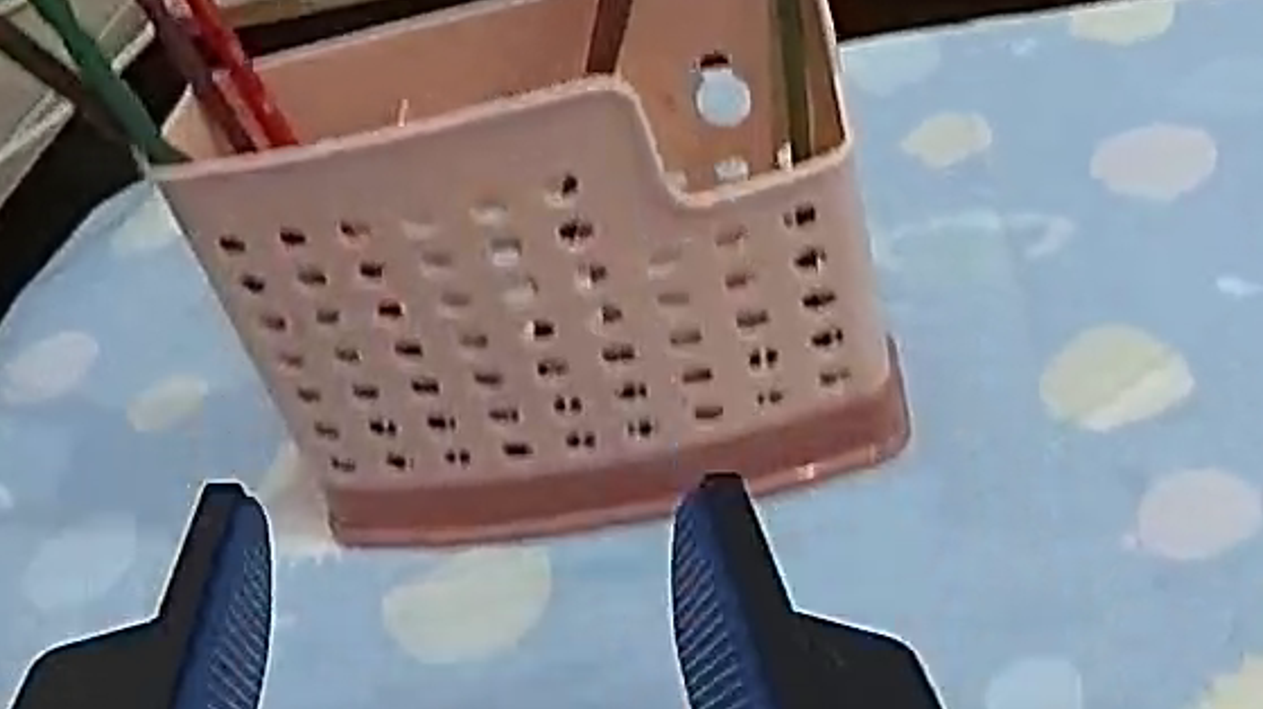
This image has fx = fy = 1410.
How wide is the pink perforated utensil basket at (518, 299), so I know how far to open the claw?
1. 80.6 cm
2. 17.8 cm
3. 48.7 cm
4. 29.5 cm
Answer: 2
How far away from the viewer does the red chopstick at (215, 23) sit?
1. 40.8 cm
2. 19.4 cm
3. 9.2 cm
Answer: 1
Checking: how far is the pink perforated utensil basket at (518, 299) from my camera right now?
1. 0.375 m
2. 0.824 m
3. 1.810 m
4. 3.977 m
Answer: 1
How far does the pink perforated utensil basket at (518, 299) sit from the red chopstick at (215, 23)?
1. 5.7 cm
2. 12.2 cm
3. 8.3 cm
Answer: 2
